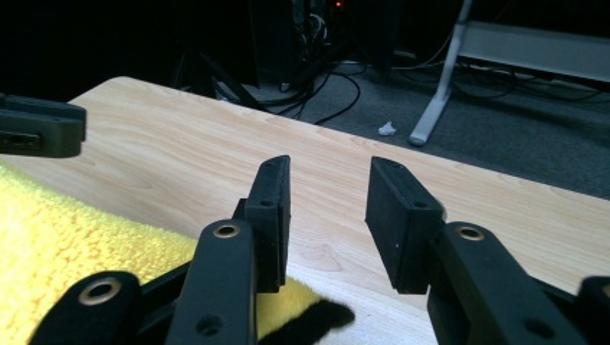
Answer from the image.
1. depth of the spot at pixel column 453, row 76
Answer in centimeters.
167.1 centimeters
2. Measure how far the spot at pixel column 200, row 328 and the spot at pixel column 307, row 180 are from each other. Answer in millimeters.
294 millimeters
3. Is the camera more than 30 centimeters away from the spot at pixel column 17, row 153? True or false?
false
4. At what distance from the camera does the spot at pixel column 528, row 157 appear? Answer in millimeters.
1209 millimeters
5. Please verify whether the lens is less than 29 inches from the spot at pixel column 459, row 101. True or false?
false
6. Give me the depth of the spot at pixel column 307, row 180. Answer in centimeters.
34.1 centimeters
